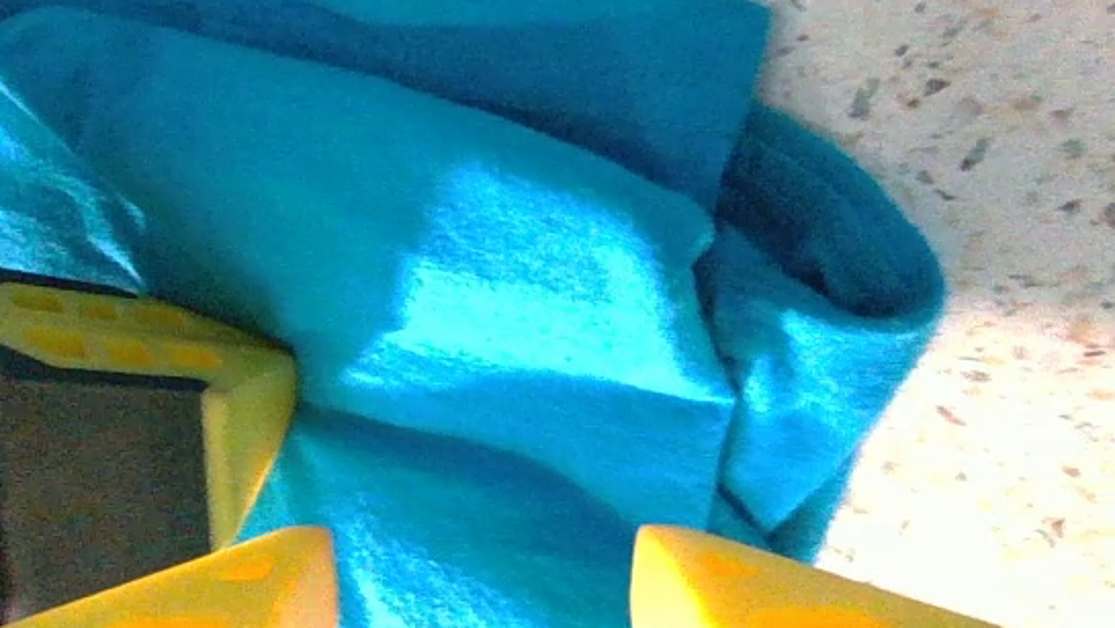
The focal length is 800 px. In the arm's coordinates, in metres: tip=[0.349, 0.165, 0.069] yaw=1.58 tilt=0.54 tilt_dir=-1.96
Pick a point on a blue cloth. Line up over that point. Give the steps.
Blue cloth: at (584, 297)
Spot straight below the gripper: (605, 431)
Offset right in the image ≈ -0.001 m
Offset up in the image ≈ 0.023 m
Image right, in the arm's axes = (cos(yaw), sin(yaw)) = (cos(1.58), sin(1.58)) = (-0.009, 1.000)
Image up, in the arm's axes = (-sin(yaw), cos(yaw)) = (-1.000, -0.009)
Move = offset right · image right + offset up · image up = -0.001 · (-0.009, 1.000) + 0.023 · (-1.000, -0.009) = (-0.023, -0.001) m
Target = tip + move = (0.349, 0.165) + (-0.023, -0.001) = (0.326, 0.164) m
Length of the move = √((-0.023)² + (-0.001)²) = 0.023 m
Lined up before the move (within 0.02 m)? 0.023 ≥ 0.02, so no
